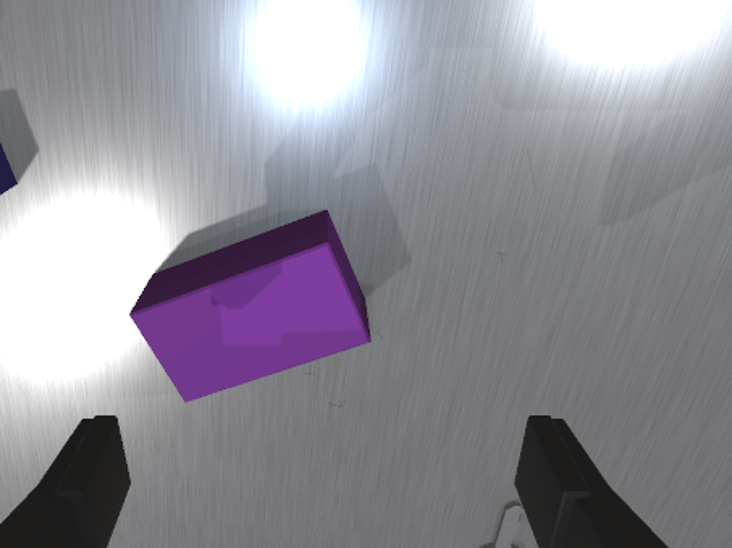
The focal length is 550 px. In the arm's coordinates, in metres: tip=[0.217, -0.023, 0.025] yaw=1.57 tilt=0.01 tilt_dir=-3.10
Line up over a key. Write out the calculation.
Key: at (506, 531)
Going straight down, the gripper lands at: (322, 345)
Error right in the image ≈ 0.087 m
Error up in the image ≈ -0.124 m
Image right, in the arm's axes = (cos(yaw), sin(yaw)) = (cos(1.57), sin(1.57)) = (0.001, 1.000)
Image up, in the arm's axes = (-sin(yaw), cos(yaw)) = (-1.000, 0.001)
Move = error right · image right + error up · image up = 0.087 · (0.001, 1.000) + (-0.124) · (-1.000, 0.001) = (0.124, 0.087) m
Target = tip + move = (0.217, -0.023) + (0.124, 0.087) = (0.341, 0.064) m
Length of the move = √(0.124² + 0.087²) = 0.151 m
Lined up before the move (within 0.02 m)? 0.151 ≥ 0.02, so no
